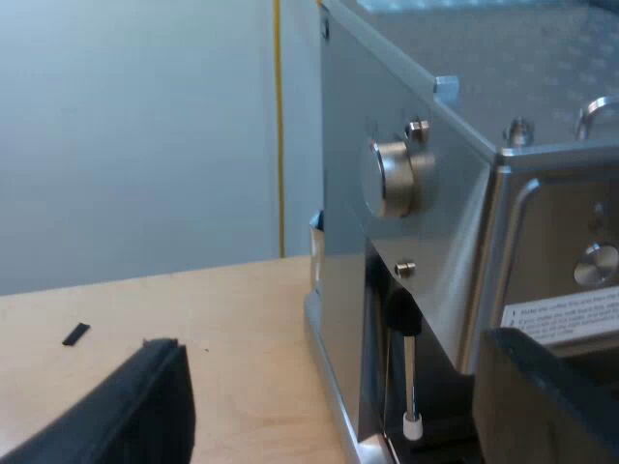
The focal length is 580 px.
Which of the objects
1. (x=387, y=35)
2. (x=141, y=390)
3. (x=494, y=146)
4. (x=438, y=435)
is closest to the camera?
(x=141, y=390)

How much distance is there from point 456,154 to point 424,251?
0.057 metres

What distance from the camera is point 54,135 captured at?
1.042m

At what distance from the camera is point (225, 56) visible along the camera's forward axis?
3.417ft

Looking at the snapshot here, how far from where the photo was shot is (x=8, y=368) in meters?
0.554

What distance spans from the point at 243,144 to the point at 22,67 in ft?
1.276

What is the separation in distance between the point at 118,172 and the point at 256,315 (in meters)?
0.608

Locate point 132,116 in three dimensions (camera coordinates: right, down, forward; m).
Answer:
(-0.330, -0.233, 1.056)

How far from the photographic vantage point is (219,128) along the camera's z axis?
1.100 meters

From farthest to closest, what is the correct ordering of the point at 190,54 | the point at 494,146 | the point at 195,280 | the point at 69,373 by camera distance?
1. the point at 190,54
2. the point at 195,280
3. the point at 69,373
4. the point at 494,146

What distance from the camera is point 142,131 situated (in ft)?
3.521

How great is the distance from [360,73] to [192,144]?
82.7 cm

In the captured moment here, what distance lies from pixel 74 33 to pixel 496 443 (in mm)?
1040

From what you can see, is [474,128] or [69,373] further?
[69,373]

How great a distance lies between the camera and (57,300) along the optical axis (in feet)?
2.090

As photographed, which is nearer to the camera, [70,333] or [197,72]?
[70,333]

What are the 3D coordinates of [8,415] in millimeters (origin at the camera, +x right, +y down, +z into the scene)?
(-266, 146, 510)

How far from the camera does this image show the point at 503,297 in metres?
0.224

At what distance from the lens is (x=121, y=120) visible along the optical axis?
41.51 inches

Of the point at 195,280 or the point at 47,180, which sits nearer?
the point at 195,280

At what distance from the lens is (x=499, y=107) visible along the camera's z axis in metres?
0.226

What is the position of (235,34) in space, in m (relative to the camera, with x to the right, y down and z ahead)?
(-0.142, -0.370, 1.026)

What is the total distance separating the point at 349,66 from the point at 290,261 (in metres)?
0.375
